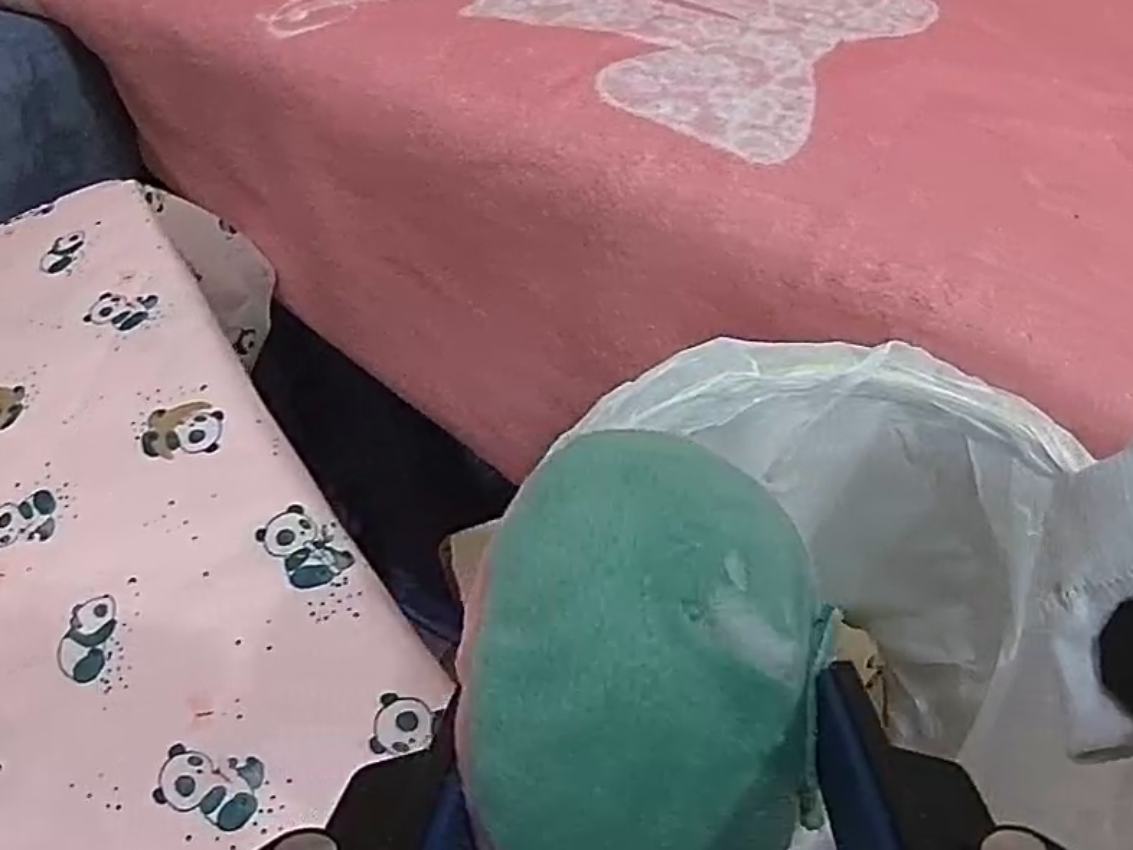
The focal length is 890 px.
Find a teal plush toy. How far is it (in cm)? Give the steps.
Pixel: (646, 620)
Edge pixels: (461, 678), (810, 703)
Size in the image = √((810 - 461)² + (703 - 678)²) = 350 px
Real size ≈ 4.1 cm
Distance = focal length × real size / size in the image = 890 × 4.1 / 350 = 10.4 cm
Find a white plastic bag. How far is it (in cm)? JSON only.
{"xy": [910, 476], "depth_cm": 37.6}
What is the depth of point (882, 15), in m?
0.509
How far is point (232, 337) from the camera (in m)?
0.560
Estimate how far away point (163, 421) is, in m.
0.314
